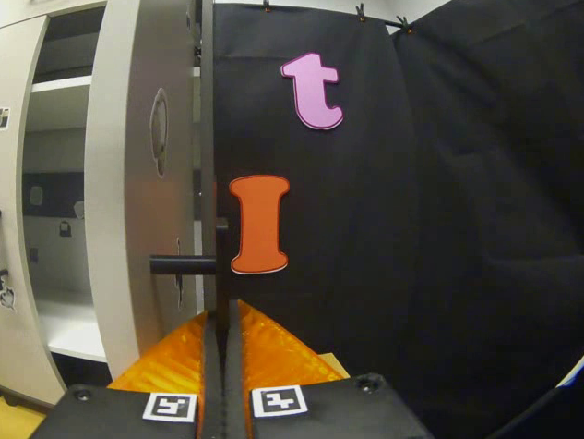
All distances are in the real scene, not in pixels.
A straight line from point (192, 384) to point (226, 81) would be 36.1 in long.
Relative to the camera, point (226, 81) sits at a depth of 31.6 in.
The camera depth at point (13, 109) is 9.9 in.
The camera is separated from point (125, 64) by 2.9 in.
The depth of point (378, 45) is 36.1 in.
